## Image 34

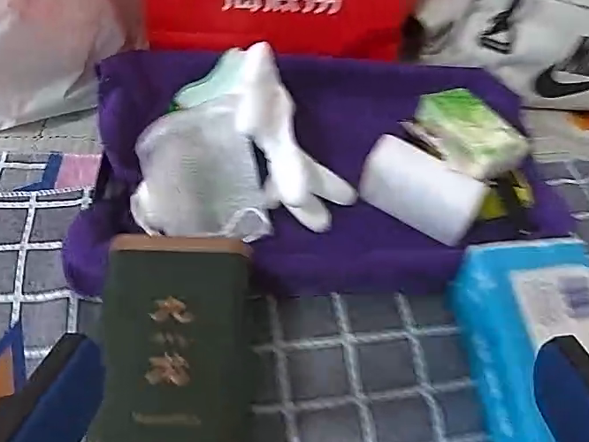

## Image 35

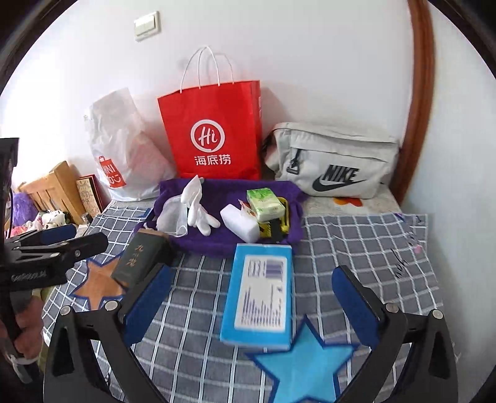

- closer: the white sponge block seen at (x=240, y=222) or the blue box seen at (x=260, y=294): the blue box
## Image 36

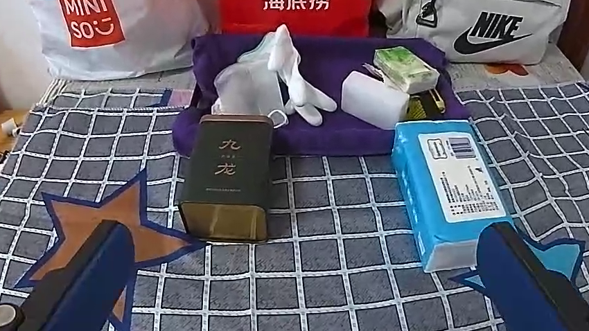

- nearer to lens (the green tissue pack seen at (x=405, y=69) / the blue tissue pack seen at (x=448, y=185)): the blue tissue pack
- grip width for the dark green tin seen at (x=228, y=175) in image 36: 81mm
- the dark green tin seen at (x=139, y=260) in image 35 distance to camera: 281mm
